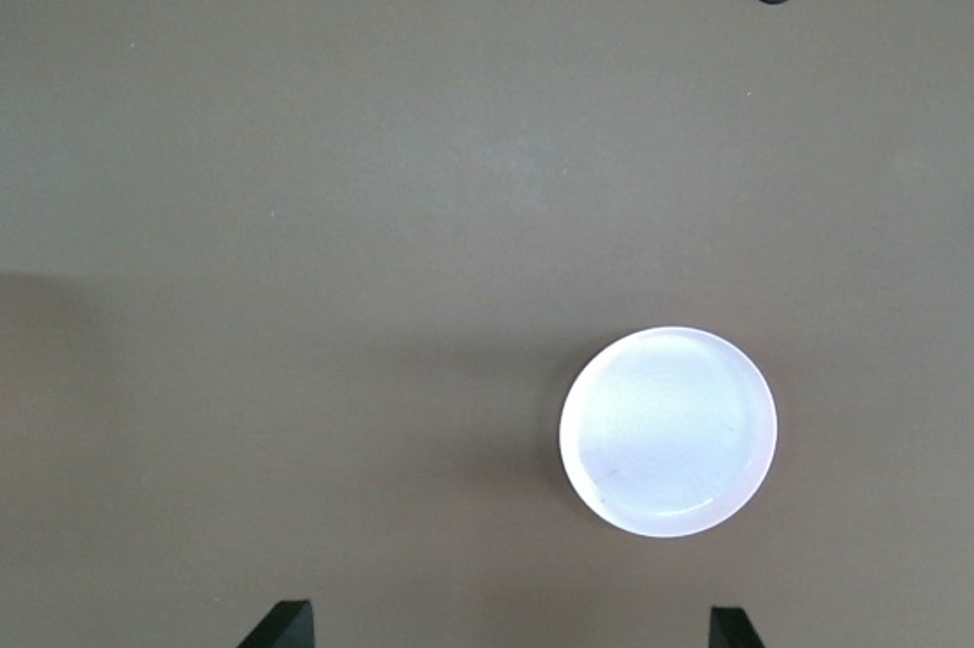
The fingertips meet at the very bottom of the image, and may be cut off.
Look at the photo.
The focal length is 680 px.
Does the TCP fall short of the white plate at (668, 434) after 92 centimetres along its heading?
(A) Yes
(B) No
(B) No
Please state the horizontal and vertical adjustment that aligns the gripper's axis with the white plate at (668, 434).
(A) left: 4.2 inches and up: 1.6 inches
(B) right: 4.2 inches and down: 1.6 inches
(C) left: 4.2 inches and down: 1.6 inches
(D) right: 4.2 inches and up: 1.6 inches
(B) right: 4.2 inches and down: 1.6 inches
